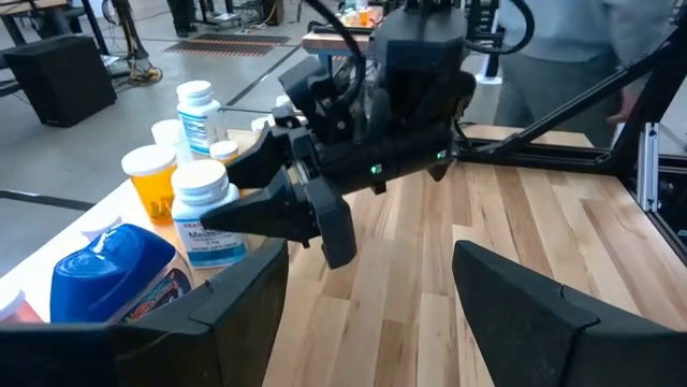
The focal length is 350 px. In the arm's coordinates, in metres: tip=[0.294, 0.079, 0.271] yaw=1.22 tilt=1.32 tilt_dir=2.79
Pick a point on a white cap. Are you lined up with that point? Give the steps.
White cap: pixel (148, 159)
Spot straight below the gripper: below the picture
Offset right in the picture ≈ -0.190 m
Offset up in the picture ≈ 0.198 m
Picture right, in the arm's axes = (cos(yaw), sin(yaw)) = (cos(1.22), sin(1.22)) = (0.344, 0.939)
Picture up, in the arm's axes = (-sin(yaw), cos(yaw)) = (-0.939, 0.344)
Move = offset right × picture right + offset up × picture up = -0.190 × (0.344, 0.939) + 0.198 × (-0.939, 0.344) = (-0.251, -0.110) m
New position = tip + move = (0.294, 0.079) + (-0.251, -0.110) = (0.043, -0.031) m
Length of the move = √((-0.251)² + (-0.110)²) = 0.274 m
Lined up (within 0.02 m)? 0.274 ≥ 0.02, so no
